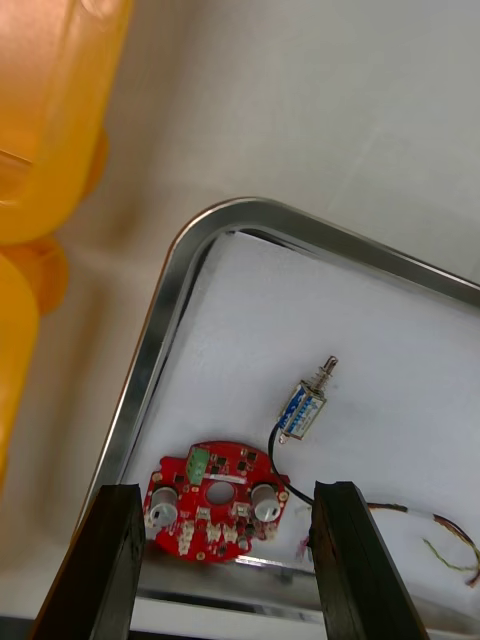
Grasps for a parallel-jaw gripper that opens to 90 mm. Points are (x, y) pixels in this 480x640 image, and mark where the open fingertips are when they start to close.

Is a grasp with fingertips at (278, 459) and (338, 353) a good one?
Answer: Yes

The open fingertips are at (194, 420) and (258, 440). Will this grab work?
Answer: No

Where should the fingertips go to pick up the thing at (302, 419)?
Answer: [[273, 394], [324, 419]]

